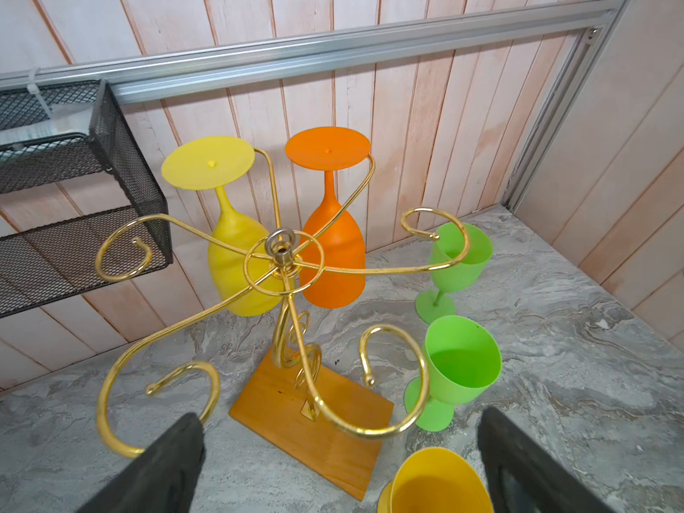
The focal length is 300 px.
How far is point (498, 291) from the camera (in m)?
0.57
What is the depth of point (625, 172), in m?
0.54
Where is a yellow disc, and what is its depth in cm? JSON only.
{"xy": [209, 162], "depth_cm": 24.5}
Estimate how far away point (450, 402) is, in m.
0.34
